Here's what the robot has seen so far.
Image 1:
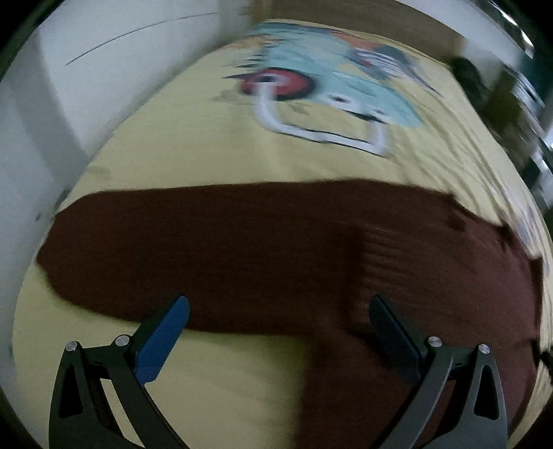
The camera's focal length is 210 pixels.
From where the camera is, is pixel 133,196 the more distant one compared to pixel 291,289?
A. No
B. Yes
B.
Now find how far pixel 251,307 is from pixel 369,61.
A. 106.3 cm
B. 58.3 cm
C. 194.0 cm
A.
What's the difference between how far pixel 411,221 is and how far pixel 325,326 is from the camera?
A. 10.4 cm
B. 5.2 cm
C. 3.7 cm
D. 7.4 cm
B.
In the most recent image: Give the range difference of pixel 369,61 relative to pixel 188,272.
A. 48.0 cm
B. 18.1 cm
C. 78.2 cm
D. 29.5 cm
A.
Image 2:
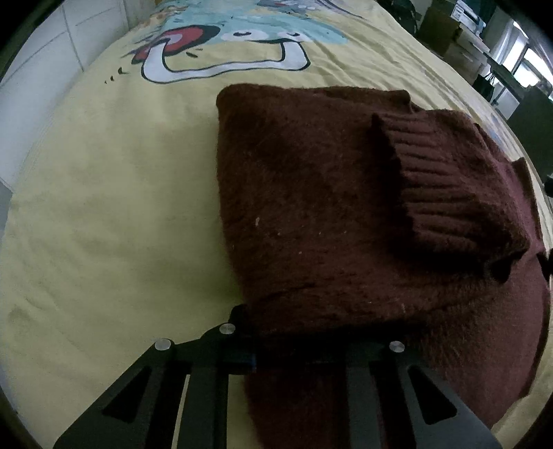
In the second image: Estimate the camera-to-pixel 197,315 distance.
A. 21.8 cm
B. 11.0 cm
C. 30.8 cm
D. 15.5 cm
B.
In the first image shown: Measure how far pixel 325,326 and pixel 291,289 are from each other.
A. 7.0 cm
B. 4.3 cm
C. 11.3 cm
B.
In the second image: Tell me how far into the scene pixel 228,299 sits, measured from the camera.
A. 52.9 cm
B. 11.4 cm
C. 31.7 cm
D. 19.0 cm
B.
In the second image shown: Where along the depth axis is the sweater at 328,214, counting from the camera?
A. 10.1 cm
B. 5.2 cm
A.
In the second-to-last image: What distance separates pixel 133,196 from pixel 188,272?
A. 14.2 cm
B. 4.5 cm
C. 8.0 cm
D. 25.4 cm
A.
